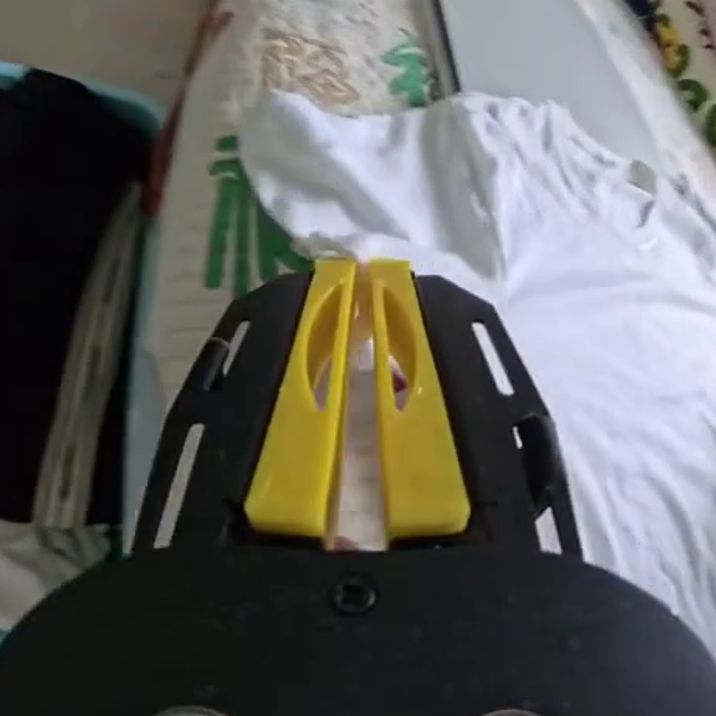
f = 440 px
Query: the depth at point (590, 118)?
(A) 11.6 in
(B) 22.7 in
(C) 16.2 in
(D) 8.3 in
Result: (C) 16.2 in
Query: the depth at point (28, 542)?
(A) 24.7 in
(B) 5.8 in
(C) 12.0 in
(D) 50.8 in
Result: (C) 12.0 in
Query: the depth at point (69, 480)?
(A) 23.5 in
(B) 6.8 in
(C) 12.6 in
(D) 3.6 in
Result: (C) 12.6 in
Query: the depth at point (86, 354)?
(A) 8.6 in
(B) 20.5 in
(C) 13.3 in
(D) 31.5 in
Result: (C) 13.3 in
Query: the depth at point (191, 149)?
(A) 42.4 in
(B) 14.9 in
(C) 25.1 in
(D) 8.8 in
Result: (D) 8.8 in
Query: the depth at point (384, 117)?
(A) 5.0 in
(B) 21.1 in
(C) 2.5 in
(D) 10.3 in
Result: (D) 10.3 in
